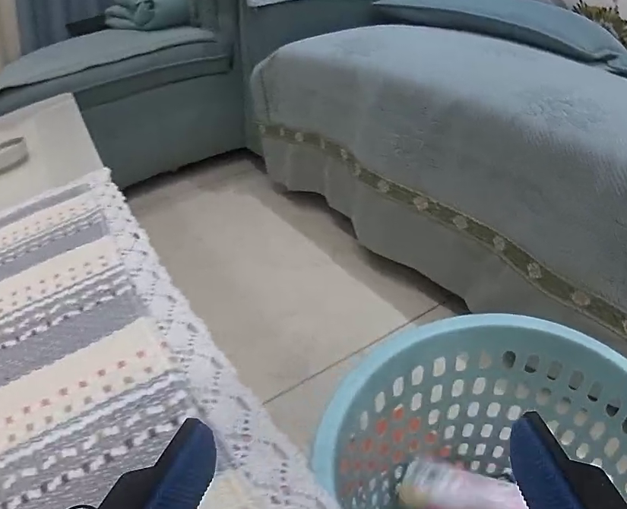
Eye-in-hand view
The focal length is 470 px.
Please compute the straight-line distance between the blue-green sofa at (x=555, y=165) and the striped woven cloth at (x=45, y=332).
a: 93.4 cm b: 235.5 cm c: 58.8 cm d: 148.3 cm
c: 58.8 cm
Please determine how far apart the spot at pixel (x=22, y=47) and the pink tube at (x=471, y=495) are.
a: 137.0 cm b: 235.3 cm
b: 235.3 cm
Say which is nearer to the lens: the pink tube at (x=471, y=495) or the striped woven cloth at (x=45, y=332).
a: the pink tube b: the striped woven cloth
b: the striped woven cloth
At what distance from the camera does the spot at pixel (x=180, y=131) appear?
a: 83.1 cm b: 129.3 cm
b: 129.3 cm
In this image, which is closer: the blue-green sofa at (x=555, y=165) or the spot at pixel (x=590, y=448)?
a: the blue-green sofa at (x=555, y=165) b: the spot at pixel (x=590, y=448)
b: the spot at pixel (x=590, y=448)
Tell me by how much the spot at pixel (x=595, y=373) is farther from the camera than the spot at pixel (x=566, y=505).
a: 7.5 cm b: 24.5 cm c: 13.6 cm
b: 24.5 cm
